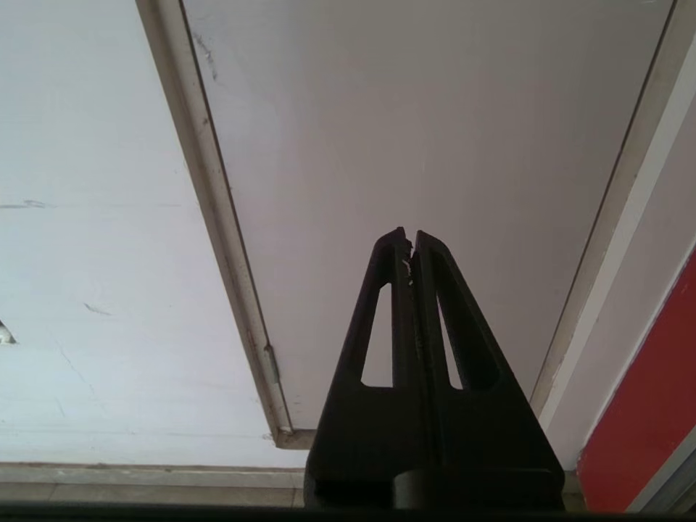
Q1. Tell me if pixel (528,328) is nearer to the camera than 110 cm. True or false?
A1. true

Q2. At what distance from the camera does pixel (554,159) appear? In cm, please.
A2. The distance between the lens and pixel (554,159) is 58.3 cm.

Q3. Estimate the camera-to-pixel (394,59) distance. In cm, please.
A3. The camera sees pixel (394,59) at a depth of 51.9 cm.

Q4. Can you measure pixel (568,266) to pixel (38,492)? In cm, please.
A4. The estimated distance from pixel (38,492) to pixel (568,266) is 132.0 cm.

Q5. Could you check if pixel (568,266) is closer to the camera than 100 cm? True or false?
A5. true

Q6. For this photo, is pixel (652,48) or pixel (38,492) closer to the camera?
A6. Of pixel (652,48) and pixel (38,492), the camera is closer to pixel (652,48).

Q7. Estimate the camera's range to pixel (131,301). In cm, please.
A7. The depth of pixel (131,301) is 75.1 cm.

